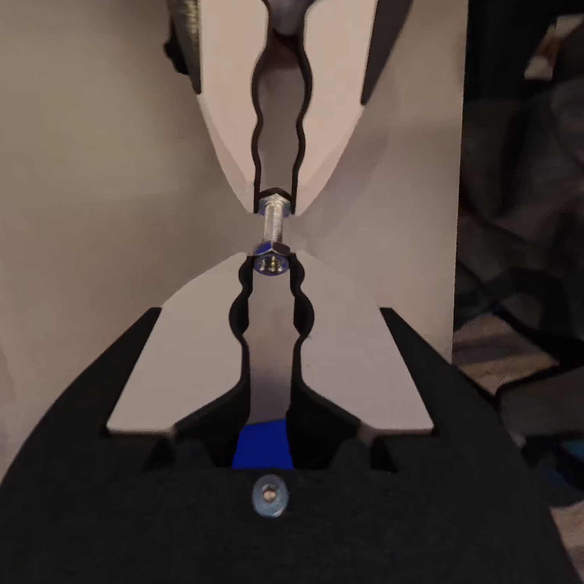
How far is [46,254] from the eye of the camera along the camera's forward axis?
24.3cm

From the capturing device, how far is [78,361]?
274 millimetres

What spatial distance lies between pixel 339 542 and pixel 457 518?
0.060ft

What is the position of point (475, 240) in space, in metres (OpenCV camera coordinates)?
(0.192, -0.057, 0.340)

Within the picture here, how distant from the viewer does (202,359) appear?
77 millimetres

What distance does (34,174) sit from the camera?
225mm

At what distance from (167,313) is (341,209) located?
215mm

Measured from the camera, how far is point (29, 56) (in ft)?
0.665

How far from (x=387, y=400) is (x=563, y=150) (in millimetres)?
295

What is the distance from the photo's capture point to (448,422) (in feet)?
0.219

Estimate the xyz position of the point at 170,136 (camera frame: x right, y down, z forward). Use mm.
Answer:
(-97, -123, 233)

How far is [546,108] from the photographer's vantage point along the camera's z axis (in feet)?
0.814

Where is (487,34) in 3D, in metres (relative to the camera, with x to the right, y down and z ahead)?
(0.209, -0.281, 0.337)

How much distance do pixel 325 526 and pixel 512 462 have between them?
38 millimetres

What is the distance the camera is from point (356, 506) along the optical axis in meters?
0.050

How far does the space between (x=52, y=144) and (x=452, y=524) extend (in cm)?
30.6

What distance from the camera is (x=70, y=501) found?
0.051m

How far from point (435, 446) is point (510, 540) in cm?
1.5
